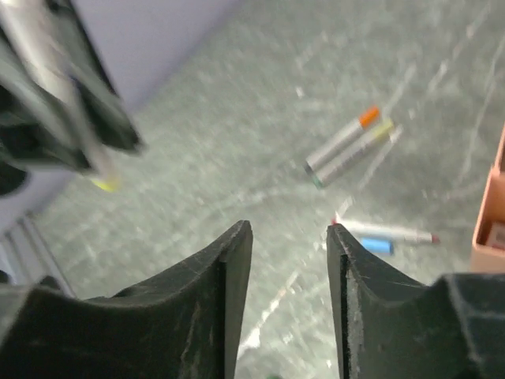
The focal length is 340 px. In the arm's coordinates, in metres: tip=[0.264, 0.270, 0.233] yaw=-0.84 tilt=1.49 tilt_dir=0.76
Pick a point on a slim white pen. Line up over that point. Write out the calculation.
Slim white pen: at (398, 233)
Spot straight below the gripper: (380, 336)
Error right in the picture ≈ 0.032 m
Error up in the picture ≈ 0.095 m
Picture right, in the arm's axes = (cos(yaw), sin(yaw)) = (cos(-0.84), sin(-0.84)) = (0.667, -0.745)
Picture up, in the arm's axes = (-sin(yaw), cos(yaw)) = (0.745, 0.667)
Move = error right × picture right + error up × picture up = 0.032 × (0.667, -0.745) + 0.095 × (0.745, 0.667) = (0.092, 0.040) m
Goal = tip + move = (0.264, 0.270) + (0.092, 0.040) = (0.356, 0.310) m
Length of the move = √(0.092² + 0.040²) = 0.100 m
Lined up before moving (within 0.02 m)? 0.100 ≥ 0.02, so no
